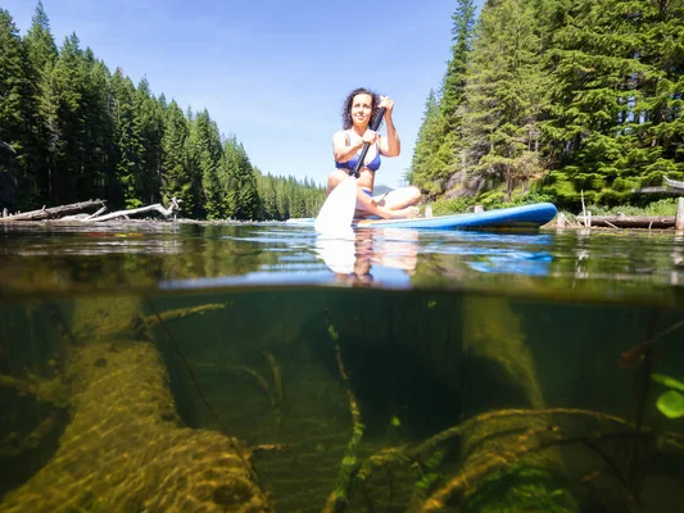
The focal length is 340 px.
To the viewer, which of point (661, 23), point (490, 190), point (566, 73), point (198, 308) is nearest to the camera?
point (198, 308)

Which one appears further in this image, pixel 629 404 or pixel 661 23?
pixel 661 23

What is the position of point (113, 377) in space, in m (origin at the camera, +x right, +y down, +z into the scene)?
(-2.33, 1.24, 3.41)

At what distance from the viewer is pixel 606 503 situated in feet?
9.94

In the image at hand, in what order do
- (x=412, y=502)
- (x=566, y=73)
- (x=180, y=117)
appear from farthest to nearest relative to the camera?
(x=180, y=117)
(x=566, y=73)
(x=412, y=502)

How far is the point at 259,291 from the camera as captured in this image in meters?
3.26

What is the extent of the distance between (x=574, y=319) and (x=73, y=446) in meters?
5.05

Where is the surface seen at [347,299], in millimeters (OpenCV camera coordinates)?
(51, 496, 3964)

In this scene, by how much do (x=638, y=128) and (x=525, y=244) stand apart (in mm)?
19001

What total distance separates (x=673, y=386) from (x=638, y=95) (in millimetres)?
21081

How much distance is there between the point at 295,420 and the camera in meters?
4.52

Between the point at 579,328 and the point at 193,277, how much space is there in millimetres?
4380

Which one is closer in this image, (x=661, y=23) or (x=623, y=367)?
(x=623, y=367)

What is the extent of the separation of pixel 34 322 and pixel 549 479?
498 centimetres

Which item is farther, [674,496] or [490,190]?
[490,190]

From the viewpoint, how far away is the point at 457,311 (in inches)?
152

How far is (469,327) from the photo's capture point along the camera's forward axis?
4.33m

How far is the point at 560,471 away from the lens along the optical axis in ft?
10.0

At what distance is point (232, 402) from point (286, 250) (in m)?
2.21

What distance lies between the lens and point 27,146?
3097 centimetres

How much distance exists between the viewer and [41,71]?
36.5 m

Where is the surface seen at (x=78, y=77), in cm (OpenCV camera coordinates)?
(-2867, -1947, 3622)

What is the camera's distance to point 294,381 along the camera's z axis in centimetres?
502
